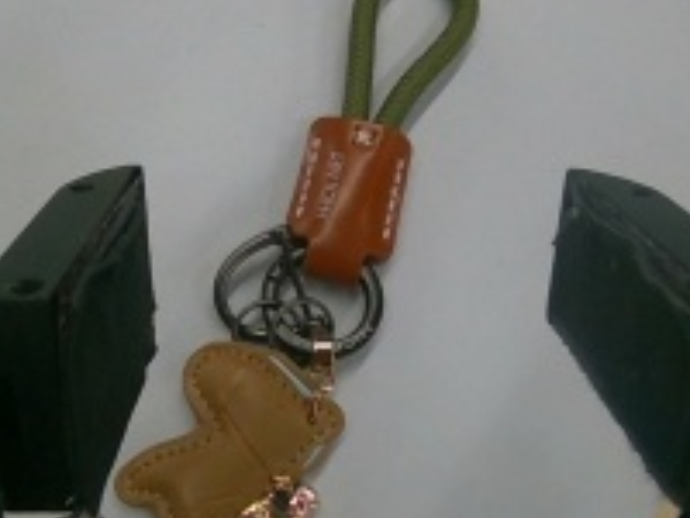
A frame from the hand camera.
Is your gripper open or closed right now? Your gripper is open.
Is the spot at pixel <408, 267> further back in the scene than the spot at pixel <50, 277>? yes
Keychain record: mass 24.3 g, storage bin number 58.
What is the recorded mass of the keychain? The recorded mass of the keychain is 24.3 g.
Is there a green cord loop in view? Yes, there is.
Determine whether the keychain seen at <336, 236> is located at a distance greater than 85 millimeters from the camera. yes
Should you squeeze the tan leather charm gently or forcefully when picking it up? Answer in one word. Gently
